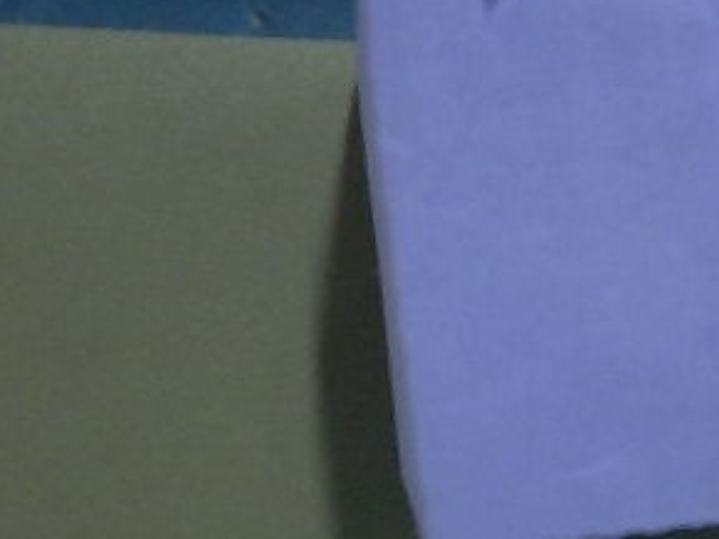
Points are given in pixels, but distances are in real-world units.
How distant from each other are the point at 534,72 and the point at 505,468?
0.039 metres

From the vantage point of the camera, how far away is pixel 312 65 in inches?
6.72

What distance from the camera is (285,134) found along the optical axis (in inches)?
6.70

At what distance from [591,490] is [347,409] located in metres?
0.064

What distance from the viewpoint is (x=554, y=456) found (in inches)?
4.36

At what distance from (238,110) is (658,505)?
8.9cm

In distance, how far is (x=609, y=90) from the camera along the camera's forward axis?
11.2 cm

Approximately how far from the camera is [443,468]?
4.37 inches

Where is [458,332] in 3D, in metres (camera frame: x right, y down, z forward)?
(0.010, 0.006, 0.111)

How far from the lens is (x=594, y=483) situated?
11.1 cm

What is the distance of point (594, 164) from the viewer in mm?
111

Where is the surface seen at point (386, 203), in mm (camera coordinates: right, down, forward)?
(3, -6, 112)

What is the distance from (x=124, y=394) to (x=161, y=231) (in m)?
0.024

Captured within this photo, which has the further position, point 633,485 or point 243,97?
point 243,97

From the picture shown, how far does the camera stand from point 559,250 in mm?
111

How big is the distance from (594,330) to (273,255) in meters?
0.069

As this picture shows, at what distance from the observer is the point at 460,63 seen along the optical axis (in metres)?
0.112

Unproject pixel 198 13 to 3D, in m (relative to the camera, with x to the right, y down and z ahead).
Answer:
(-0.023, -0.036, 0.171)

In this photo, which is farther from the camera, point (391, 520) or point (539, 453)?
point (391, 520)

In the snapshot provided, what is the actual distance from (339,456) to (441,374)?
6.2 cm
